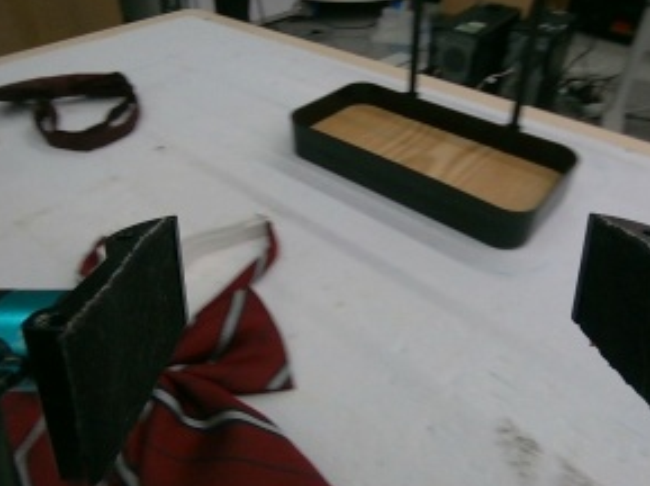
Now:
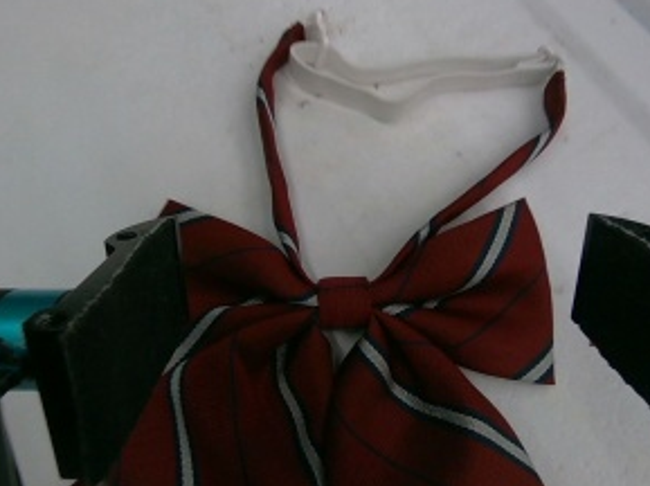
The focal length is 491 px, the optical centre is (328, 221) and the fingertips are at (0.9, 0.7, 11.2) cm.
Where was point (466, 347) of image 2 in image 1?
[229, 378]
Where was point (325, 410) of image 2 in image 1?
[136, 444]
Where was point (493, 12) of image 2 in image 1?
[231, 205]
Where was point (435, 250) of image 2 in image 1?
[195, 329]
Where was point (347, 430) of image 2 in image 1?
[156, 452]
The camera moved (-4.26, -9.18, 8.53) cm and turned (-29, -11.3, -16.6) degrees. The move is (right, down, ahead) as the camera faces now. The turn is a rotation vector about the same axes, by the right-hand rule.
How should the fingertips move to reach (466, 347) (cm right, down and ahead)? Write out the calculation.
In image 1: (229, 378)
Lens distortion: small
With the camera's turn undone = (229, 378) rotated by (29, 11.3, 16.6) degrees = (326, 106)
Disparity in y = 106 - 347 = -241 px
Pixels from centre = 106 - 221 = -115 px
Depth = (focal length · move down - pixels from centre · move ahead) / disparity = (491 · (-9.18) - (-115) · 8.53) / (-241) = (-4507.38 - (-980.95)) / (-241) = -3526.43 / (-241) = 14.6 cm
Right of the camera = (x - centre x) · depth / focal length = (466 - 328) · 14.6 / 491 = 4.1 cm
Down from the camera = (y - centre y) · depth / focal length = (347 - 221) · 14.6 / 491 = 3.7 cm
From the fingertips = (right, down, depth) - fingertips = (4.1, 3.7, 14.6) - (0.9, 0.7, 11.2) = (3.2, 3.0, 3.4) cm
Is that point where the fingertips would close? no
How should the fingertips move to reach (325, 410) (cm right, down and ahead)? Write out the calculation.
In image 1: (136, 444)
Lens distortion: small
With the camera's turn undone = (136, 444) rotated by (29, 11.3, 16.6) degrees = (235, 137)
Disparity in y = 137 - 410 = -273 px
Pixels from centre = 137 - 221 = -84 px
Depth = (focal length · move down - pixels from centre · move ahead) / disparity = (491 · (-9.18) - (-84) · 8.53) / (-273) = (-4507.38 - (-716.52)) / (-273) = -3790.86 / (-273) = 13.9 cm
Right of the camera = (x - centre x) · depth / focal length = (325 - 328) · 13.9 / 491 = -0.1 cm
Down from the camera = (y - centre y) · depth / focal length = (410 - 221) · 13.9 / 491 = 5.4 cm
From the fingertips = (right, down, depth) - fingertips = (-0.1, 5.4, 13.9) - (0.9, 0.7, 11.2) = (-1.0, 4.7, 2.7) cm
Is that point where the fingertips would close? no
